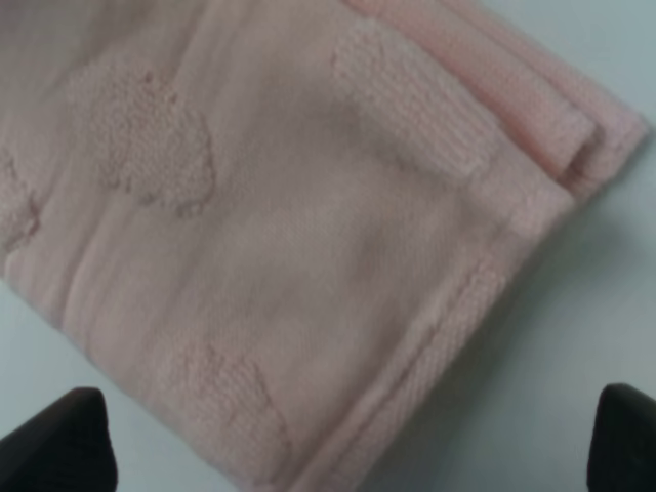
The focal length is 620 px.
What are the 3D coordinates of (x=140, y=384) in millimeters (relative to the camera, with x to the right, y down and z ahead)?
(-52, 38, 174)

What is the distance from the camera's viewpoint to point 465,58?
13.2cm

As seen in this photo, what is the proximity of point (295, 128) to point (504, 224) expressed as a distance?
0.053 m

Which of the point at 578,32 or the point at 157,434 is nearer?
the point at 578,32

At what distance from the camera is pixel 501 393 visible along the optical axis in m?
0.144

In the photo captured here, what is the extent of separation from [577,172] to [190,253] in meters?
0.095

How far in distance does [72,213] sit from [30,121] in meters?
0.027

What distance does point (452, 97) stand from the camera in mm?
134

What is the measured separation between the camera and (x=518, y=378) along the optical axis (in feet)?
0.467

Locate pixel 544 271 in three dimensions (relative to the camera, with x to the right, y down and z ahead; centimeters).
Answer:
(4.7, 0.5, 13.6)

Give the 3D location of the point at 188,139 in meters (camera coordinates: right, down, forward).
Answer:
(-0.036, -0.027, 0.158)

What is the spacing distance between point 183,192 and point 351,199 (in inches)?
1.77

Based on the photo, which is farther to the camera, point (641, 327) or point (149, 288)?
point (149, 288)

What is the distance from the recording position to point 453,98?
5.29 inches

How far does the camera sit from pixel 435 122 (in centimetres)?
13.6

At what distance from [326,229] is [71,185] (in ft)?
0.244

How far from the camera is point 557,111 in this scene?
128mm

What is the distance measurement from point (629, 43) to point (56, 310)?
0.522 feet

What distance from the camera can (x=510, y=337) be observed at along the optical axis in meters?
0.142

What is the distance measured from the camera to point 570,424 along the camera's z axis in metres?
0.140

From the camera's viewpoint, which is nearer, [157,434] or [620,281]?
[620,281]
